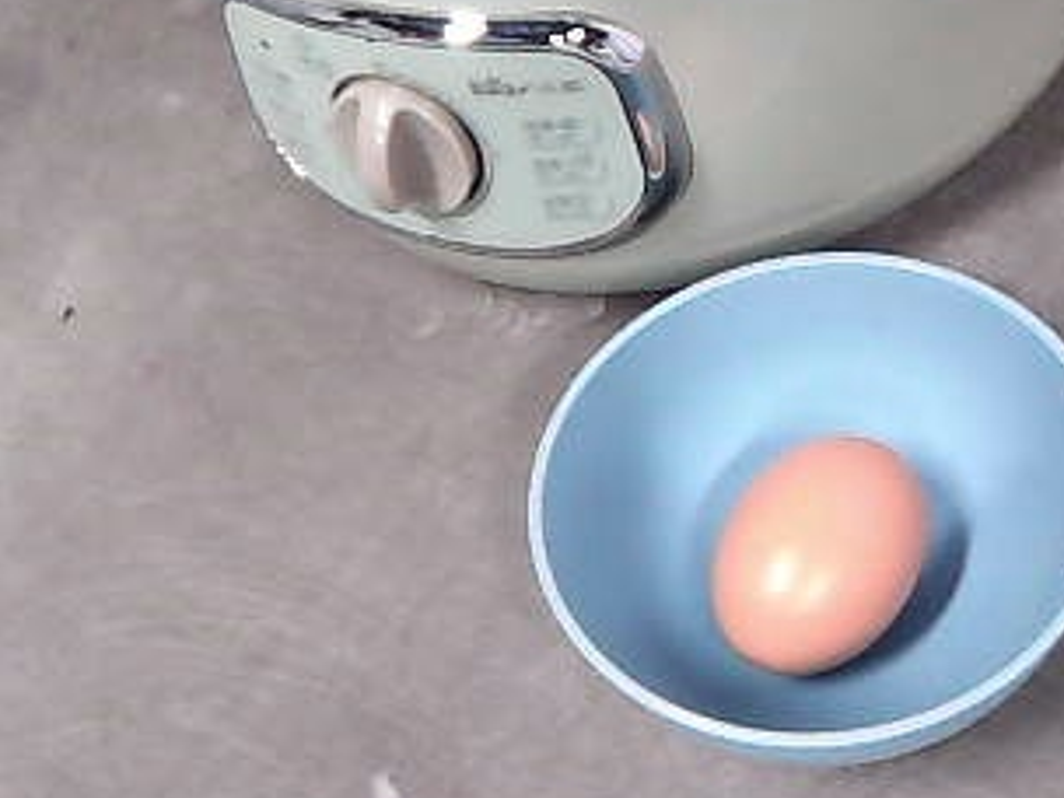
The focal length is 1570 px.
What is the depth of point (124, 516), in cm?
45.8
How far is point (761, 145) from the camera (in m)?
0.362
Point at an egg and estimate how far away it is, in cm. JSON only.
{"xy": [824, 544], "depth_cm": 34.4}
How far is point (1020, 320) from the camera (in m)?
0.337
